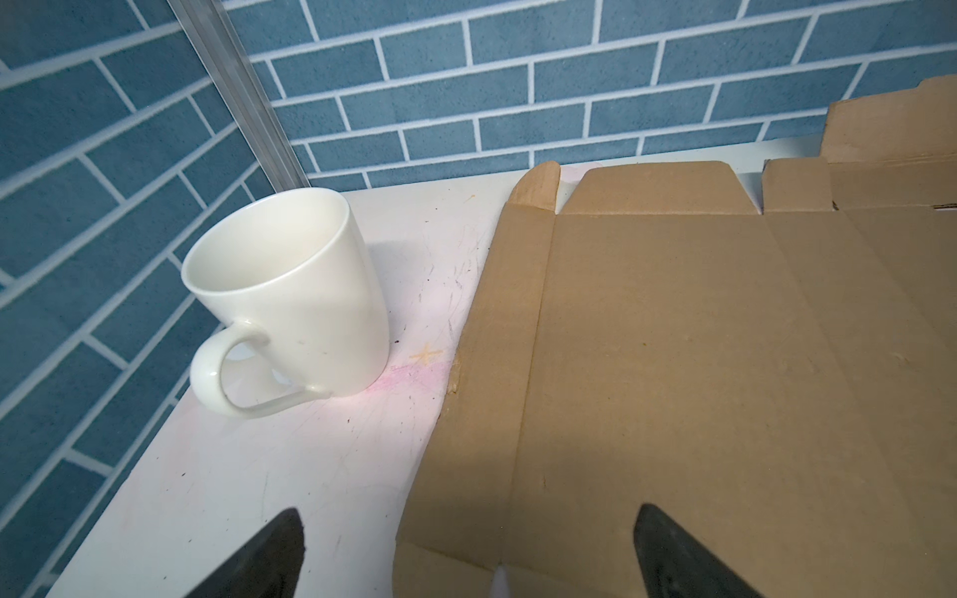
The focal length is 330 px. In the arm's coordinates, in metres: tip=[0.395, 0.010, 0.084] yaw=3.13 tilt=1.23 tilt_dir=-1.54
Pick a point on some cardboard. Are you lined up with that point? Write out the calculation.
Cardboard: at (706, 358)
Where the gripper would land, going straight down: (485, 575)
Offset right in the picture ≈ 0.138 m
Offset up in the picture ≈ 0.095 m
Picture right, in the arm's axes = (cos(yaw), sin(yaw)) = (cos(3.13), sin(3.13)) = (-1.000, 0.012)
Picture up, in the arm's axes = (-sin(yaw), cos(yaw)) = (-0.012, -1.000)
Move = offset right × picture right + offset up × picture up = 0.138 × (-1.000, 0.012) + 0.095 × (-0.012, -1.000) = (-0.139, -0.093) m
Target = tip + move = (0.395, 0.010) + (-0.139, -0.093) = (0.256, -0.083) m
Distance to move = √((-0.139)² + (-0.093)²) = 0.167 m
Lined up (within 0.02 m)? 0.167 ≥ 0.02, so no
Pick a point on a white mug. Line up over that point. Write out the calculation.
White mug: at (324, 316)
Where the gripper would land, going straight down: (485, 575)
Offset right in the picture ≈ -0.068 m
Offset up in the picture ≈ 0.089 m
Picture right, in the arm's axes = (cos(yaw), sin(yaw)) = (cos(3.13), sin(3.13)) = (-1.000, 0.012)
Picture up, in the arm's axes = (-sin(yaw), cos(yaw)) = (-0.012, -1.000)
Move = offset right × picture right + offset up × picture up = -0.068 × (-1.000, 0.012) + 0.089 × (-0.012, -1.000) = (0.067, -0.090) m
Target = tip + move = (0.395, 0.010) + (0.067, -0.090) = (0.462, -0.080) m
Distance to move = √(0.067² + (-0.090)²) = 0.112 m
Lined up before moving (within 0.02 m)? 0.112 ≥ 0.02, so no
